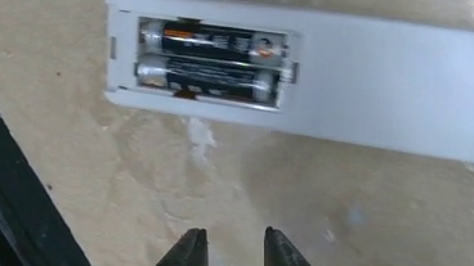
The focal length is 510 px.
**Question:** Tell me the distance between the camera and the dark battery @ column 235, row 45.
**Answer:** approx. 14.6cm

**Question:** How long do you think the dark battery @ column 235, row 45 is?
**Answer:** approx. 4.3cm

